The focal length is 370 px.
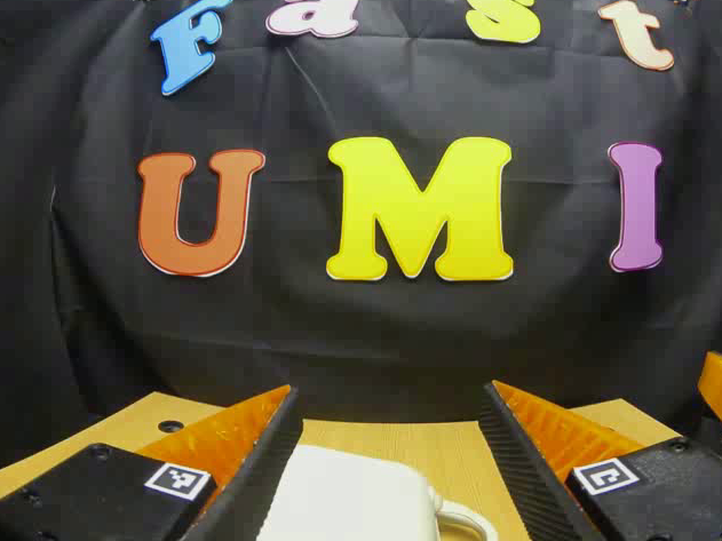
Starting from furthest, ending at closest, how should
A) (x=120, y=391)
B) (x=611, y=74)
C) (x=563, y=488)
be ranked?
(x=120, y=391)
(x=611, y=74)
(x=563, y=488)

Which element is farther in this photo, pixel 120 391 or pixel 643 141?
pixel 120 391

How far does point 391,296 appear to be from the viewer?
26.78 inches

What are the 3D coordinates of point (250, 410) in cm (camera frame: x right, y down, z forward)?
(-4.3, 6.1, 12.7)

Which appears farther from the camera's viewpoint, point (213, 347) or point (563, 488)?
point (213, 347)

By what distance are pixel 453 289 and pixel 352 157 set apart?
13.52 inches

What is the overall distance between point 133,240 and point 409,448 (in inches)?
29.10

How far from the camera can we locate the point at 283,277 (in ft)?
2.275

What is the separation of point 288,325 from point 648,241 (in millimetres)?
799

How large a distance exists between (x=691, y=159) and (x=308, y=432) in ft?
3.648

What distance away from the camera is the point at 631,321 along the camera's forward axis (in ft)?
2.120

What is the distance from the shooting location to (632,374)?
650 millimetres

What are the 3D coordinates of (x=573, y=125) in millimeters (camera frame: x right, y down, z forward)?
(453, -348, 631)

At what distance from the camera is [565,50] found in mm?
616

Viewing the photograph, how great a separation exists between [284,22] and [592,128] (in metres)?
0.762

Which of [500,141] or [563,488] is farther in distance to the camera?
[500,141]

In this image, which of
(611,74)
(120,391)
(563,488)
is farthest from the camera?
(120,391)

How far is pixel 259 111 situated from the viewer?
682mm

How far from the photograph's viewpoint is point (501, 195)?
0.651 metres

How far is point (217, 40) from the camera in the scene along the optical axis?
0.674m

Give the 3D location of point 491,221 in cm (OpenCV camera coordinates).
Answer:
(24.6, -10.4, 65.5)

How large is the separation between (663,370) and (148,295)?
3.979ft

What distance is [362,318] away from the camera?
68.8 centimetres
